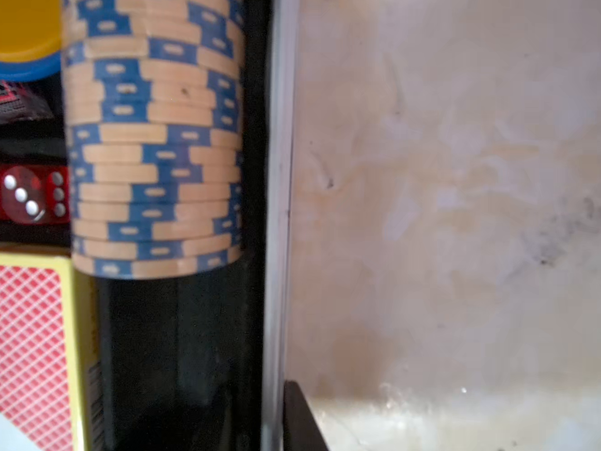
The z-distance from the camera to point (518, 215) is one hundred millimetres.
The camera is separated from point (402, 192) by ninety-eight millimetres.
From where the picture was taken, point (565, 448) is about one hundred six millimetres away.
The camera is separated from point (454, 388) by one hundred three millimetres.
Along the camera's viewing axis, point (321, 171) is ninety-seven millimetres out.
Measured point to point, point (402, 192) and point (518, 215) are thirty-two millimetres apart.
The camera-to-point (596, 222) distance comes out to one hundred one millimetres.
